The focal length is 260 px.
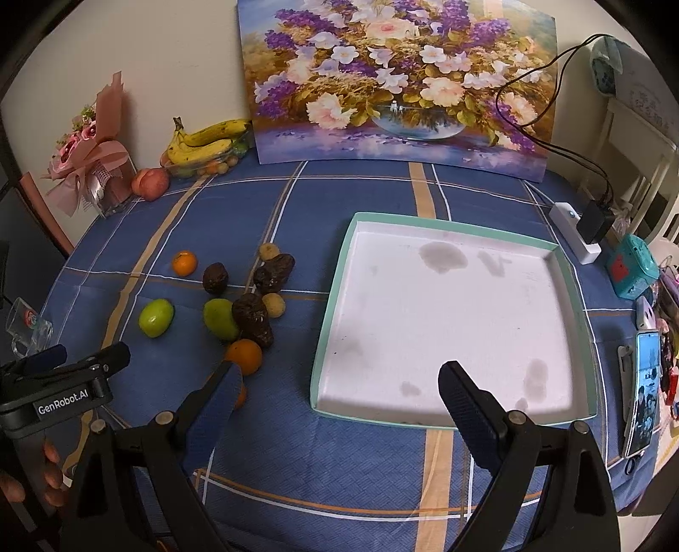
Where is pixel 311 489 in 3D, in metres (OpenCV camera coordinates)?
(-0.022, 0.164, 0.170)

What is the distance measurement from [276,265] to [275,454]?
0.19m

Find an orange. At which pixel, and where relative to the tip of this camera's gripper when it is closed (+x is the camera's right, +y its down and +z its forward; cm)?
[243, 356], offset (-8.7, 2.2, 9.2)

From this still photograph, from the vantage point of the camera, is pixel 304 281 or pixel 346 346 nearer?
pixel 346 346

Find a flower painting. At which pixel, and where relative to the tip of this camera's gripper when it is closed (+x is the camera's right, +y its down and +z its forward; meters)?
[394, 81], offset (0.092, -0.384, 0.191)

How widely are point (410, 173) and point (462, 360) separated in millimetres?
314

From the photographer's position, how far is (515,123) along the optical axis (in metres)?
0.32

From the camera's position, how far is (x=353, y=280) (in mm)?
283

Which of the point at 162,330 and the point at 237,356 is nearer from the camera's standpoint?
the point at 237,356

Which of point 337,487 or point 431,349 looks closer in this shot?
point 337,487

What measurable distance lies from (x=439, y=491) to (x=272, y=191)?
1.470 feet

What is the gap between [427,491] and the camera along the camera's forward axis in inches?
6.30

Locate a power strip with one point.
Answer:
[572,232]

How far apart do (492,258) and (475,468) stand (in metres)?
0.24

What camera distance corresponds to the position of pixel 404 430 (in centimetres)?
19.5

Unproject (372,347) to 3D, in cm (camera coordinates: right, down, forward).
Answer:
(3.2, 5.3, 23.9)

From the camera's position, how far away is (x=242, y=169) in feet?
1.51

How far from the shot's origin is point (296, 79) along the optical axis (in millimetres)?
336

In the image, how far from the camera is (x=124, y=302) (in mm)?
298

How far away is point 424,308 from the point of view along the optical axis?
0.840 ft
